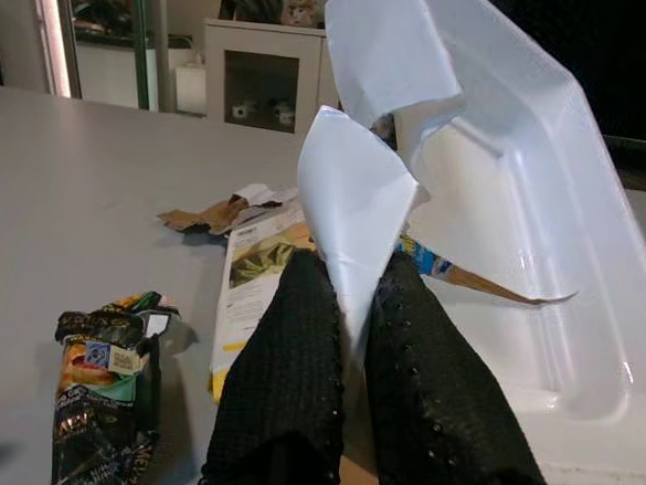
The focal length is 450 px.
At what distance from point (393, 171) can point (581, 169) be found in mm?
136

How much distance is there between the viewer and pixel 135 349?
9.59 inches

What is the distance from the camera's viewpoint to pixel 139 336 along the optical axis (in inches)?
9.90

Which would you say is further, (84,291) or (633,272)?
(84,291)

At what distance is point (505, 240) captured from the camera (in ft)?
0.627

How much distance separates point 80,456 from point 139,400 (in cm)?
3.5

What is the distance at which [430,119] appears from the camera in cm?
9.9

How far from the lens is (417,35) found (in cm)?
10.9

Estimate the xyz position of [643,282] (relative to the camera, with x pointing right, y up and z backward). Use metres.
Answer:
(0.108, -0.013, -0.152)

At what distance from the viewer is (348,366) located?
0.242 feet

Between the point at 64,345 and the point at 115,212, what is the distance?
0.724 ft

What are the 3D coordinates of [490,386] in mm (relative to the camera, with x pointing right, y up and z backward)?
(23, -19, -61)

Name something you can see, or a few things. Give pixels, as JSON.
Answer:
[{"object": "white glass-fronted cabinet", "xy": [261, 84]}]

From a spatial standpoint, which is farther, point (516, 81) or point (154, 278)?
point (154, 278)

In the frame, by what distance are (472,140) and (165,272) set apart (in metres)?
0.248

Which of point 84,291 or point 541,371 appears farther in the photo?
point 84,291

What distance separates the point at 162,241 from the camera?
389 millimetres

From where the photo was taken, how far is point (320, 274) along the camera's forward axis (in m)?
0.076
